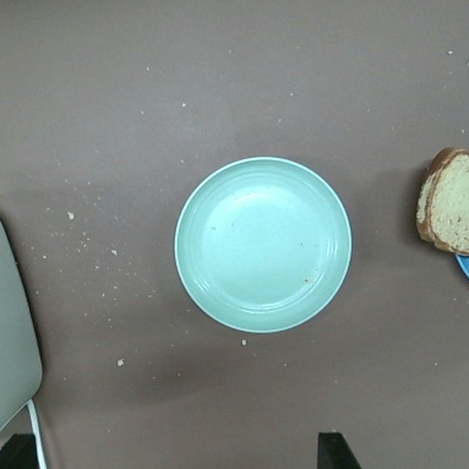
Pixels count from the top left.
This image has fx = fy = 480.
EE vertical move in image to aim at the pale green plate @ <261, 244>:
up
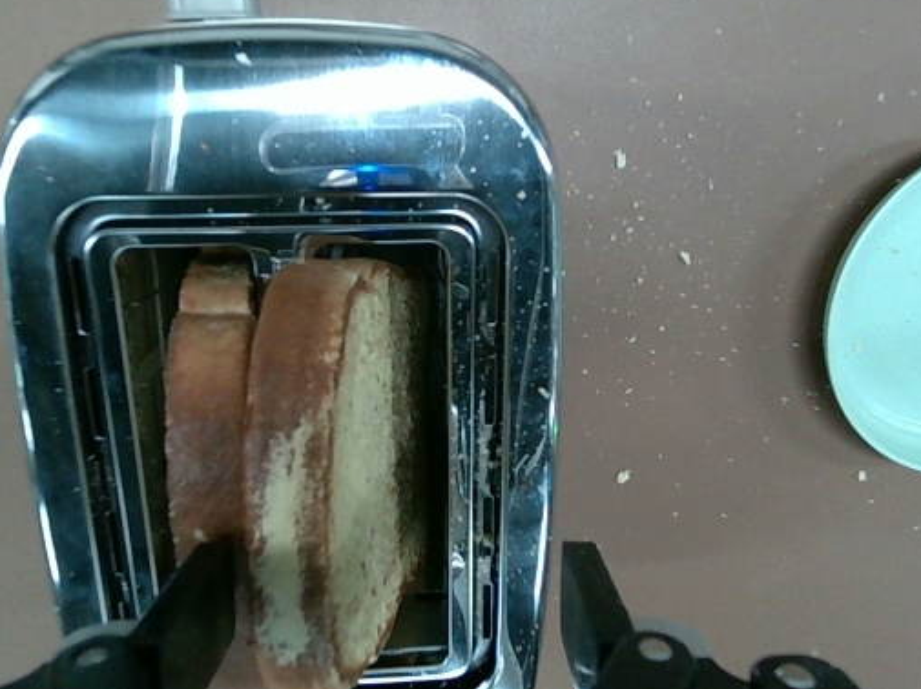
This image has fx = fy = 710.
EE vertical move in image to aim at the toaster @ <511, 403>:
up
